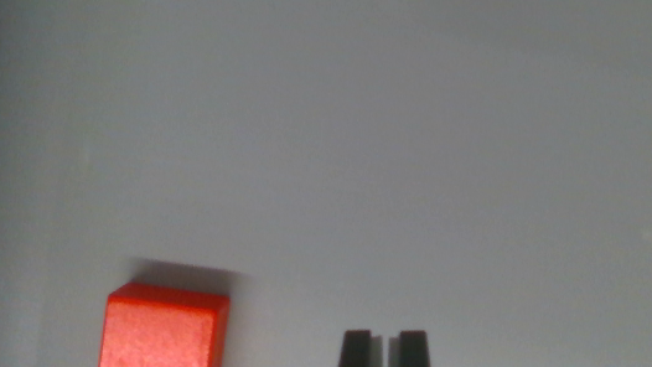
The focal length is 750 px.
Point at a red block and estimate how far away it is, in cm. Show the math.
Pixel: (164, 334)
Opposite edges: (104, 334), (222, 349)
Apparent size = √((222 − 104)² + (349 − 334)²) = 119 px
Real size ≈ 4.7 cm
Distance = focal length × real size ÷ apparent size = 750 × 4.7 ÷ 119 = 29.6 cm
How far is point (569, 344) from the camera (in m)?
0.316
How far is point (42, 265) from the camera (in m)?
0.325
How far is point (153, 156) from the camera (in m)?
0.323
